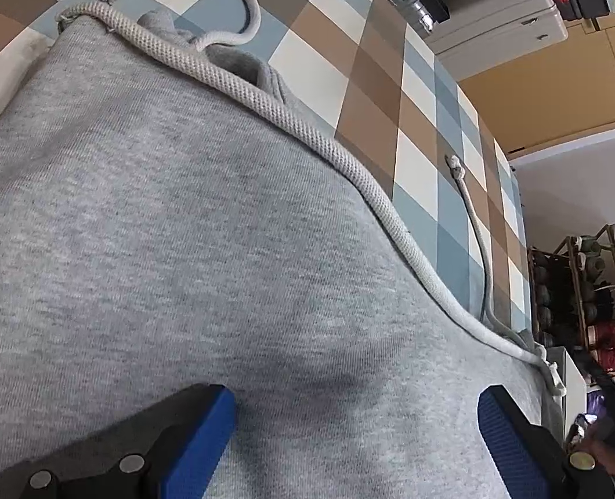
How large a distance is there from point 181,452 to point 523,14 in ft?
4.982

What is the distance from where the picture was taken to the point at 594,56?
1.228 metres

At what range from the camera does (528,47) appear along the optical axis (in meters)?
1.048

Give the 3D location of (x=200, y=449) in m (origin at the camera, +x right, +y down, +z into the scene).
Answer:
(-0.030, 0.051, 0.080)

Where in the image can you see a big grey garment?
(194, 272)

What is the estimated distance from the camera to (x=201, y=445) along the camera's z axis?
8.1 cm

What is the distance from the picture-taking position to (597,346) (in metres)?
0.862

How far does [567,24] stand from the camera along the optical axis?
1.170m

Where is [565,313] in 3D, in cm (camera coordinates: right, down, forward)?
(92.7, 20.7, 103.5)

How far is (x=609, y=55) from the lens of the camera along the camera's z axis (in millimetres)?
1175

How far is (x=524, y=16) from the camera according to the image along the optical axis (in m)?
0.947

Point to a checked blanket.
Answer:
(402, 93)

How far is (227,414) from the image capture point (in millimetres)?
97
